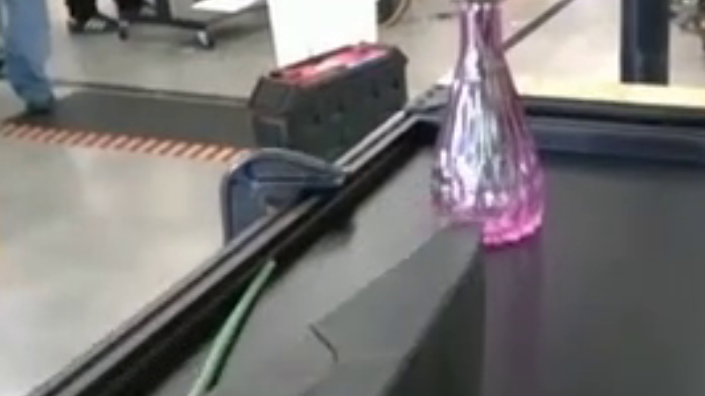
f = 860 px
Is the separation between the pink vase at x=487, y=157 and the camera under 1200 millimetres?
Yes
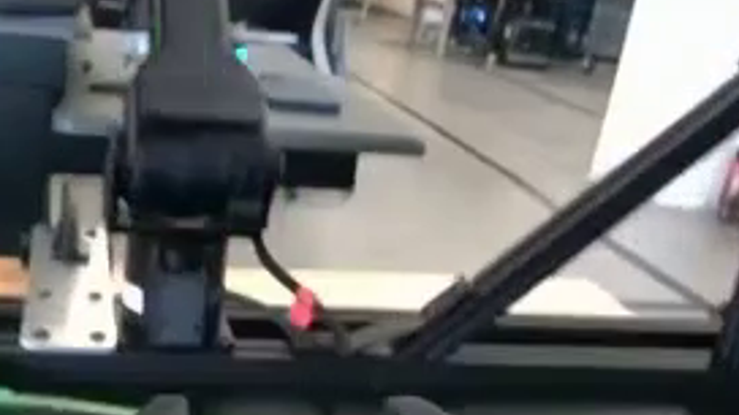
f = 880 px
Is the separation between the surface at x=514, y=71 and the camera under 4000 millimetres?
No
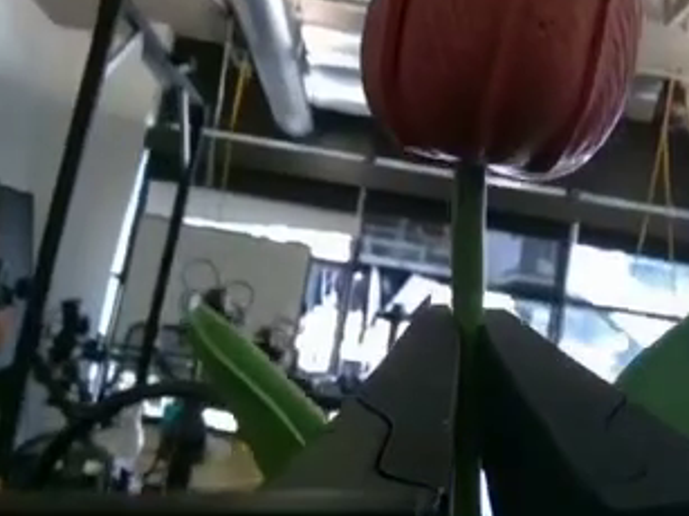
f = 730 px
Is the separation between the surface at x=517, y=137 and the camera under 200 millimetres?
Yes
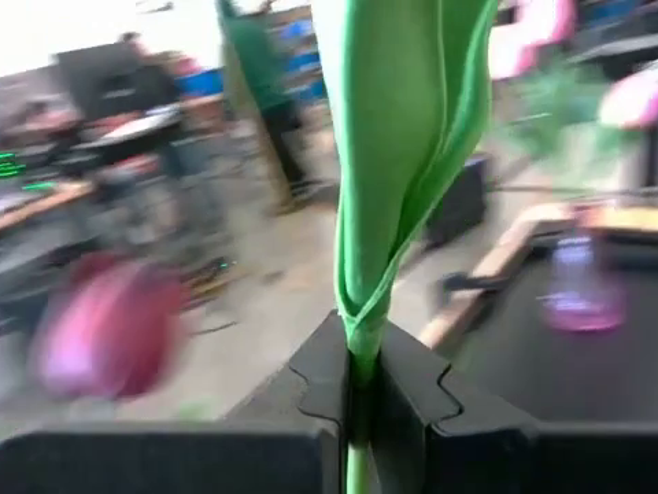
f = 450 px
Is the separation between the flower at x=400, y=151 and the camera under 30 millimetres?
No
